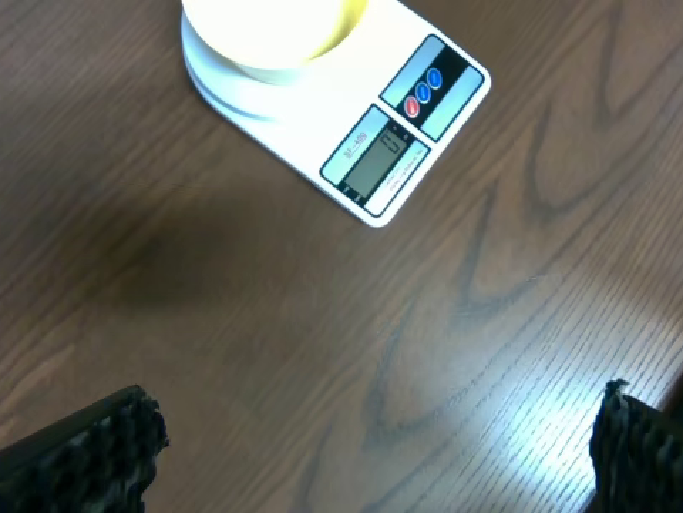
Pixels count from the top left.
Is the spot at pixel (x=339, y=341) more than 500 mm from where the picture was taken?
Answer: No
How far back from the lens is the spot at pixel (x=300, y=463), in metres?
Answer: Around 0.330 m
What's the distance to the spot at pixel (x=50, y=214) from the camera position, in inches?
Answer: Around 14.4 in
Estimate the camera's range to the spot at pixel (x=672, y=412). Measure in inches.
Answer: Around 12.5 in
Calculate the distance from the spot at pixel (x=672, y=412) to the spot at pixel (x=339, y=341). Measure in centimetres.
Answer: Around 25.0 cm
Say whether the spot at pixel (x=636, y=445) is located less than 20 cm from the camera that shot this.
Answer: Yes
